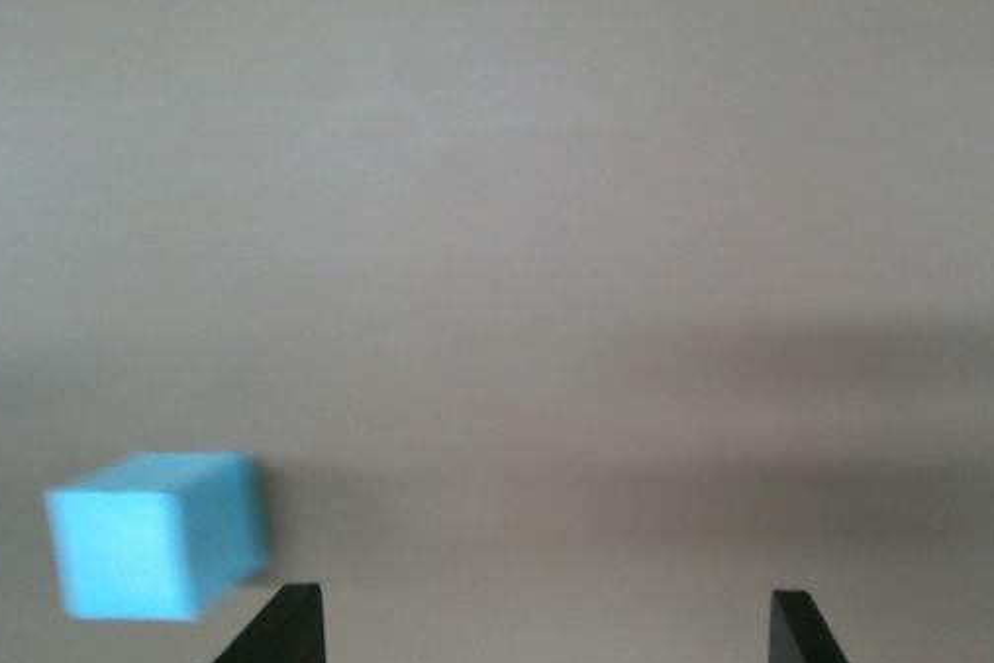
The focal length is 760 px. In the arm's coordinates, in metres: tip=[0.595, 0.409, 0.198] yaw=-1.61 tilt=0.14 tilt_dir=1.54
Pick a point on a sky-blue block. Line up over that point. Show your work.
Sky-blue block: at (155, 532)
Spot straight below the gripper: (634, 402)
Offset right in the image ~ -0.211 m
Offset up in the image ~ -0.048 m
Image right, in the arm's axes = (cos(yaw), sin(yaw)) = (cos(-1.61), sin(-1.61)) = (-0.039, -0.999)
Image up, in the arm's axes = (-sin(yaw), cos(yaw)) = (0.999, -0.039)
Move = offset right * image right + offset up * image up = -0.211 * (-0.039, -0.999) + (-0.048) * (0.999, -0.039) = (-0.040, 0.213) m
New position = tip + move = (0.595, 0.409) + (-0.040, 0.213) = (0.555, 0.622) m
Length of the move = sqrt((-0.040)**2 + 0.213**2) = 0.217 m
Lined up before moving (within 0.02 m)? 0.217 >= 0.02, so no
